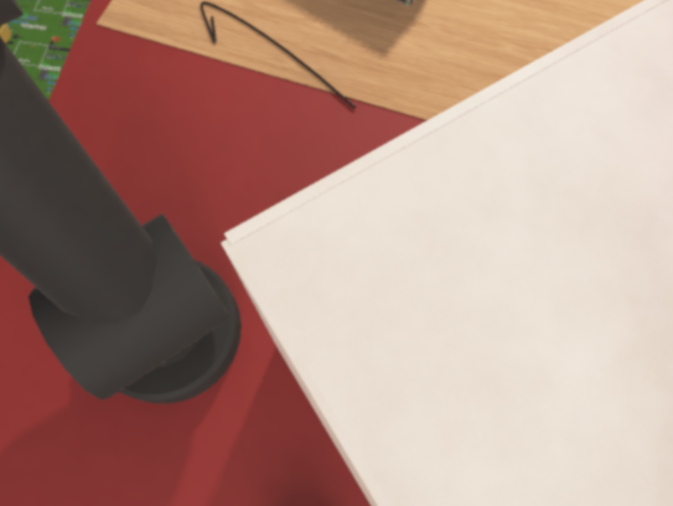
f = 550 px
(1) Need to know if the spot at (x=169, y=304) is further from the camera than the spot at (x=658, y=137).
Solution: Yep.
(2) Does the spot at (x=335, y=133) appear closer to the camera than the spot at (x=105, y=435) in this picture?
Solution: Nope.
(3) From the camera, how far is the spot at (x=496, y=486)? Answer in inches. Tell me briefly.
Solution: 8.5 inches, roughly.
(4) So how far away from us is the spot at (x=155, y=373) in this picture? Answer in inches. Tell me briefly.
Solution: Roughly 17.2 inches.
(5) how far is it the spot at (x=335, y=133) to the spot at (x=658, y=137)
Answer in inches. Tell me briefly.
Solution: ~13.1 inches
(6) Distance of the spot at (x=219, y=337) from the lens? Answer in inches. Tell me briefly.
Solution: Maybe 17.6 inches.
